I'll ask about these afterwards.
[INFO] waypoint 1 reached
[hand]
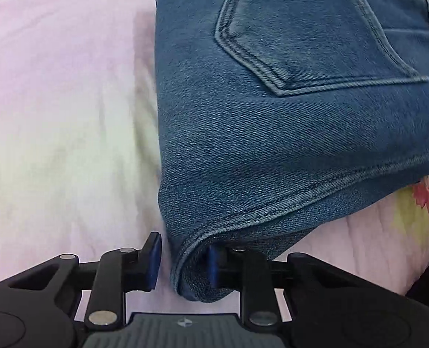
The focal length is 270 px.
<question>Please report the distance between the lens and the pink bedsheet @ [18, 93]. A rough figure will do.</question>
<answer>The distance from the camera to the pink bedsheet @ [18, 93] is 0.19m.</answer>
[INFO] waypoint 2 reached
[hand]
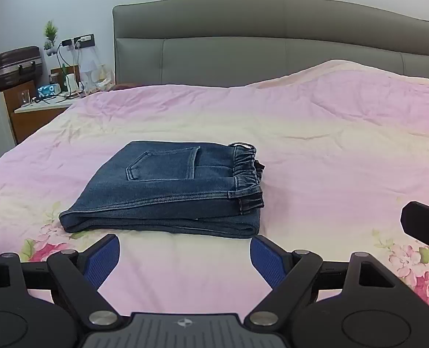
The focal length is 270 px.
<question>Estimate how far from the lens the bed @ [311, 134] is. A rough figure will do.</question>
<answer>The bed @ [311, 134] is at a depth of 0.75m.</answer>
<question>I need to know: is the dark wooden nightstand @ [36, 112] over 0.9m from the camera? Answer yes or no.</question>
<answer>yes</answer>
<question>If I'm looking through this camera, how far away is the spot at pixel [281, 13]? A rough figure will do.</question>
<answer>The range from the camera to the spot at pixel [281, 13] is 1.18m.</answer>
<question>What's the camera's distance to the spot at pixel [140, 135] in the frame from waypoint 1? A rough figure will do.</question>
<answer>The scene depth at the spot at pixel [140, 135] in the frame from waypoint 1 is 0.19m.</answer>
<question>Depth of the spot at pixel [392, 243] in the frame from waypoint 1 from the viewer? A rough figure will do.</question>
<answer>The spot at pixel [392, 243] in the frame from waypoint 1 sits 0.19m from the camera.</answer>
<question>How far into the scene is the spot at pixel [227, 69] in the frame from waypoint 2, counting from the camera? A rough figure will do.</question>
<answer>Seen from the camera, the spot at pixel [227, 69] in the frame from waypoint 2 lies at a depth of 1.27m.</answer>
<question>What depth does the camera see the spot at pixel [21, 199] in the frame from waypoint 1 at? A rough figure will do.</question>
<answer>From the lens, the spot at pixel [21, 199] in the frame from waypoint 1 is about 0.16m away.</answer>
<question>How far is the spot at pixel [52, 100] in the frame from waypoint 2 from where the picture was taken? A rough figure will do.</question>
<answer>From the lens, the spot at pixel [52, 100] in the frame from waypoint 2 is about 1.42m away.</answer>
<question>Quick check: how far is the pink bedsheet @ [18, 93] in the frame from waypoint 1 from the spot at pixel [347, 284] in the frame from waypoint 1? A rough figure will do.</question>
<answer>The 3D distance between the pink bedsheet @ [18, 93] in the frame from waypoint 1 and the spot at pixel [347, 284] in the frame from waypoint 1 comes to 0.26m.</answer>
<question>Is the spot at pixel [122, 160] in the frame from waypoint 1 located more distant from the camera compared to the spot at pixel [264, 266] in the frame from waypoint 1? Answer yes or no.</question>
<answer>yes</answer>
